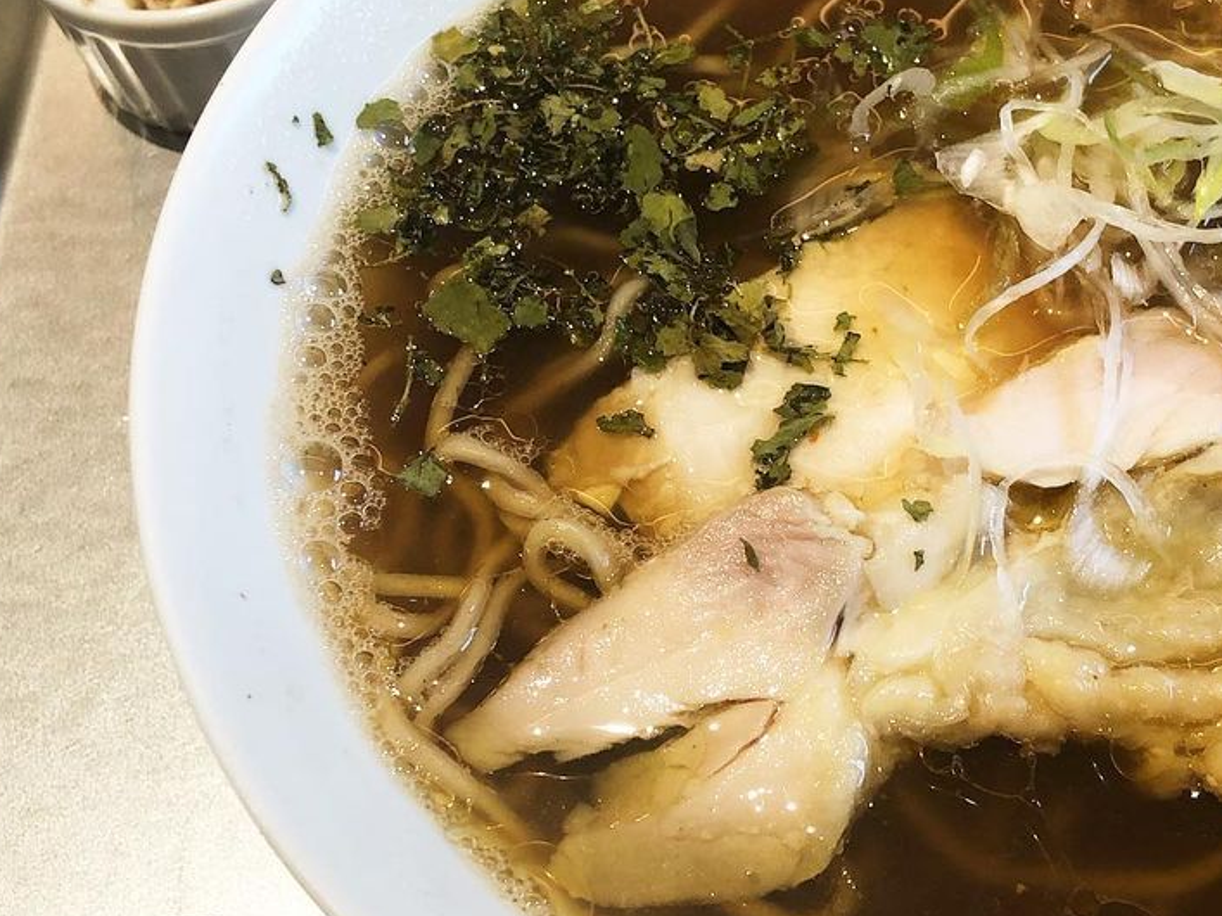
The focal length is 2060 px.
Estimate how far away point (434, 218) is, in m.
0.30
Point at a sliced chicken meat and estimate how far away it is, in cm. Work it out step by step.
Location: (866, 393)
Edges: (566, 489), (1001, 277)
Size in pixels = sqrt((1001 - 566)**2 + (489 - 277)**2) = 484 px
True size ~ 6.7 cm
Distance from the camera = focal length * true size / size in pixels = 2060 * 6.7 / 484 = 28.5 cm
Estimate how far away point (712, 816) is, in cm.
25.9
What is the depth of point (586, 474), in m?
0.28
